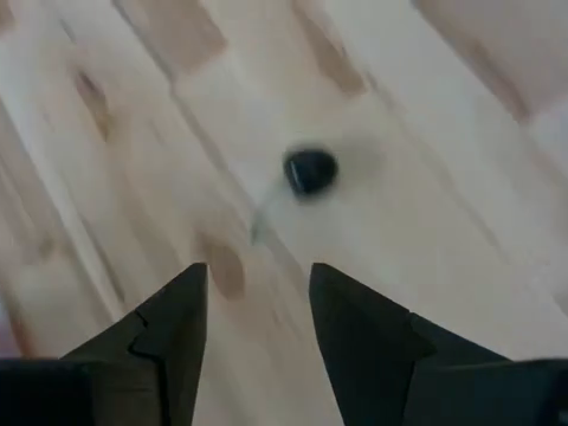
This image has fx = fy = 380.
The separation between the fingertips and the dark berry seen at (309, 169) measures 9.5 centimetres.
